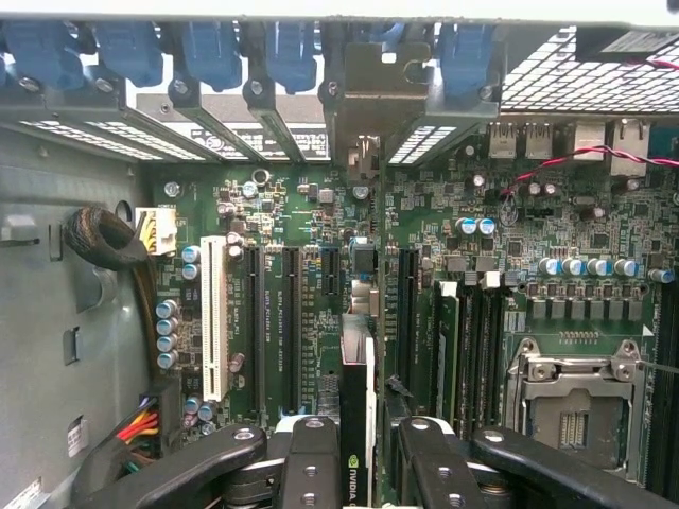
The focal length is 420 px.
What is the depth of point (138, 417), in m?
0.199
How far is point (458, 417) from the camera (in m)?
0.227
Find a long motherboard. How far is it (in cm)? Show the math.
Position in the image: (522, 288)
Edges: (159, 271), (659, 318)
Size in the image = sqrt((659 - 159)^2 + (318 - 271)^2) = 502 px
Actual size: about 27.3 cm
Distance = focal length * actual size / size in the image = 420 * 27.3 / 502 = 22.8 cm
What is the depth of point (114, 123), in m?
0.129
